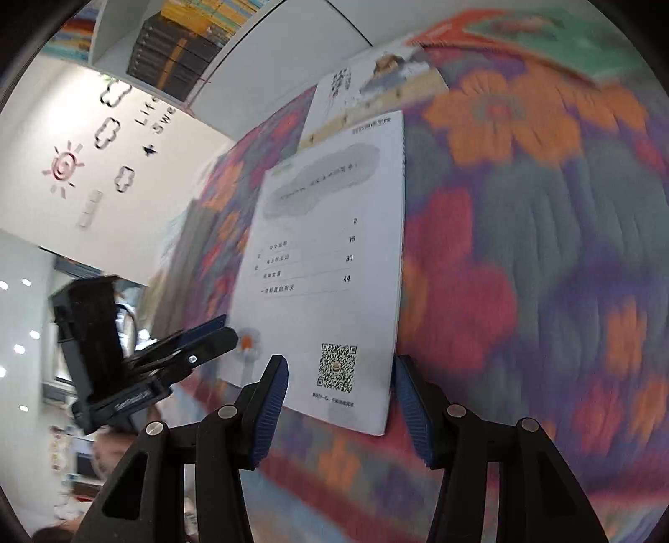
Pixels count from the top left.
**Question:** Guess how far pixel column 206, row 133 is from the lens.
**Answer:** 146.0 centimeters

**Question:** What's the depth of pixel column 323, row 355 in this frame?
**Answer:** 15.2 centimeters

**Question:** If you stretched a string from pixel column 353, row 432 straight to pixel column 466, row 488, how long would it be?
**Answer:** 9.0 centimeters

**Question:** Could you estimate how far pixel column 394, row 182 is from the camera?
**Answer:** 15.4 centimeters

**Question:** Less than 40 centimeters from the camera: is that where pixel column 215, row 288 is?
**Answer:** yes

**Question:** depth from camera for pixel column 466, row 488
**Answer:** 4.2 centimeters

